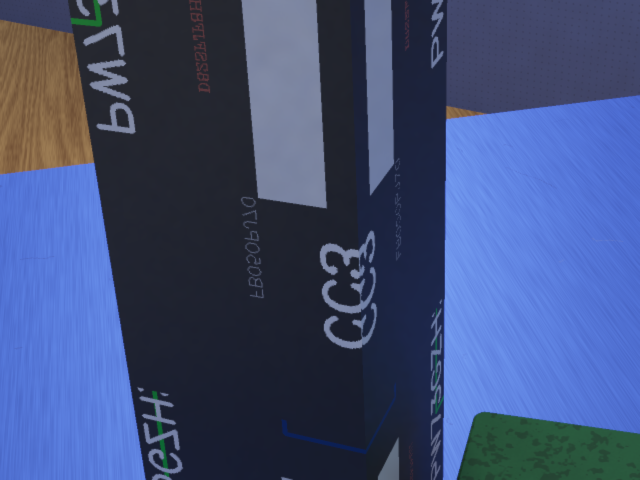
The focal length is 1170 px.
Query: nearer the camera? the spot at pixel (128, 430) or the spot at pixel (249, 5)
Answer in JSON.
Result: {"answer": "spot at pixel (249, 5)"}
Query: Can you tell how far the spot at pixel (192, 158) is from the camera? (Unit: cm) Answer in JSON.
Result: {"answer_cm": 26.9}
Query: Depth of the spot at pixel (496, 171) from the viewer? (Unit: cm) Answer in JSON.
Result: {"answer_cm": 57.3}
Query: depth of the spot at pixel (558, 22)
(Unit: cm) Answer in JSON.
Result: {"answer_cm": 245.1}
